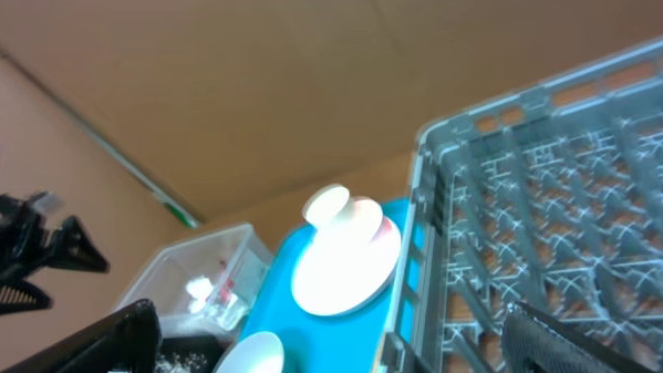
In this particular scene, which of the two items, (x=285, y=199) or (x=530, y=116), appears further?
(x=285, y=199)

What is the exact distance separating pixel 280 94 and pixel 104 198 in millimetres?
614

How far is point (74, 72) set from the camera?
806mm

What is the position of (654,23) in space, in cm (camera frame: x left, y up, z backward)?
(-43.0, 21.7, -47.9)

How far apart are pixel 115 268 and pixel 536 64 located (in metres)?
1.050

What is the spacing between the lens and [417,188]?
436mm

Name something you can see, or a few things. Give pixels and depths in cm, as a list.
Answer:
- plain brown panel (254, 80): 69.5 cm

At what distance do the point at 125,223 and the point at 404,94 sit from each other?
2.720ft

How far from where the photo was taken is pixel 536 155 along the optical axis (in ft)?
1.543

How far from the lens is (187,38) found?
26.44 inches

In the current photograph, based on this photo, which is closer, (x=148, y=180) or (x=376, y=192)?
(x=376, y=192)

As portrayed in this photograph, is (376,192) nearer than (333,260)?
No

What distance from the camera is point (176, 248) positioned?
2.468 ft

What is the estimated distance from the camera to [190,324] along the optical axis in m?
0.570

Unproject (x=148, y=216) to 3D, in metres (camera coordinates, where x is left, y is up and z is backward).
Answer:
(0.535, -0.087, -1.043)

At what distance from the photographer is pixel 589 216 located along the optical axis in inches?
13.48

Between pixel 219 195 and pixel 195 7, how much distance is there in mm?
477

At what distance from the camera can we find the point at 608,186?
39.1 cm
